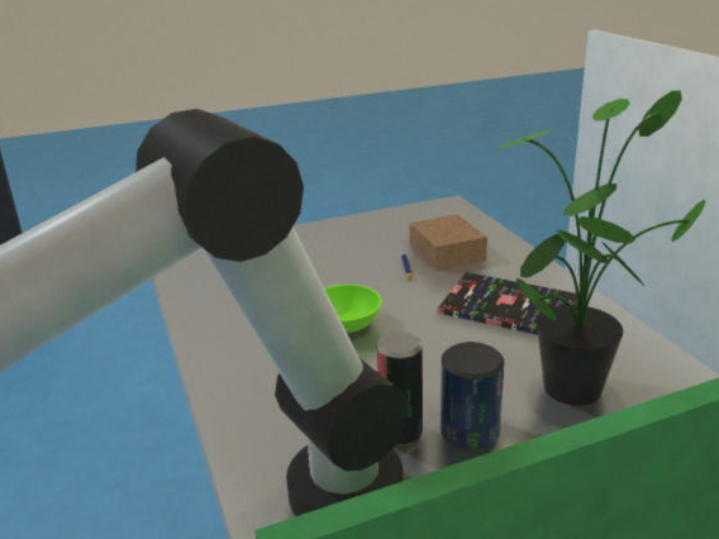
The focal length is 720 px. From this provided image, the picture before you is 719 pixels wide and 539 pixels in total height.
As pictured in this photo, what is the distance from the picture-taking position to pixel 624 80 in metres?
1.483

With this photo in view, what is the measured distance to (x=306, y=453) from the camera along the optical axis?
0.820 metres

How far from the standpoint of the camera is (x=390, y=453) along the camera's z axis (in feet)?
2.668

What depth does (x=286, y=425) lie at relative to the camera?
3.014 ft

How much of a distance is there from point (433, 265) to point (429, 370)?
31.2 centimetres

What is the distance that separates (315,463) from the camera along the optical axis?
29.95 inches

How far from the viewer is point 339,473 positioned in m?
0.749

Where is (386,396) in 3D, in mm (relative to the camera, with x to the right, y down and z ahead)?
(27, 125, 712)

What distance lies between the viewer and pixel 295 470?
0.797m

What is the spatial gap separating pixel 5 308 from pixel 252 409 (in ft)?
1.674

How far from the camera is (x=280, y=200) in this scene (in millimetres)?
560

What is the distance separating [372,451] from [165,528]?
1.260m

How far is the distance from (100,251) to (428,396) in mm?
560

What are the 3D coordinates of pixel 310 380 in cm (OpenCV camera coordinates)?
(-4.5, 10.3, 67.8)

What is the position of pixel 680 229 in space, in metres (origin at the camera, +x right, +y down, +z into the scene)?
(0.386, -0.048, 0.853)

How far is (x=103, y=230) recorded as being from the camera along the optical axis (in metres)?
0.506
